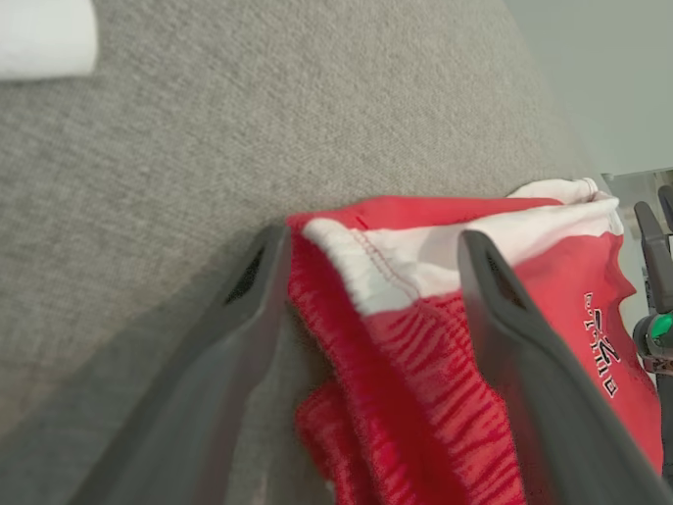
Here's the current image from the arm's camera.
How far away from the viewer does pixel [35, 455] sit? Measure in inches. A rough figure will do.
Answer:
3
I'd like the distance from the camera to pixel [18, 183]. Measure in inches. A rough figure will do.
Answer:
3
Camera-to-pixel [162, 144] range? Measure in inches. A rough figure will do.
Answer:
3
